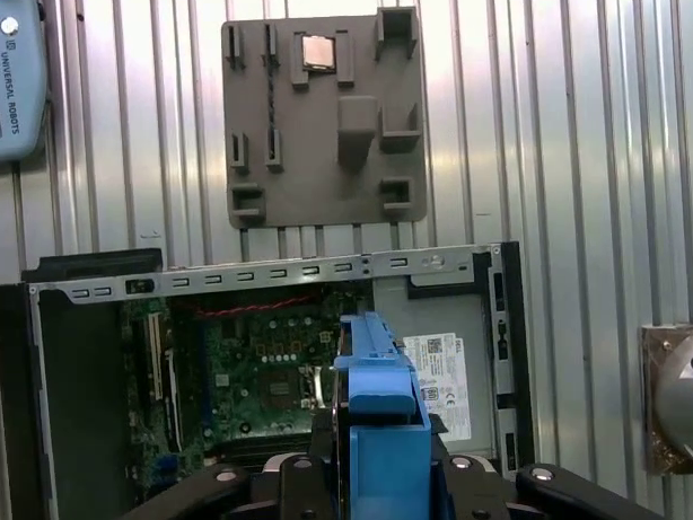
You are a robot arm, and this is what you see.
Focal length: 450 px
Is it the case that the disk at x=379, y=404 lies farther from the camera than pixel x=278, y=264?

No

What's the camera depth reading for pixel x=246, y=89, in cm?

46.9 cm

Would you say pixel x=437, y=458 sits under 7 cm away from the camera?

No

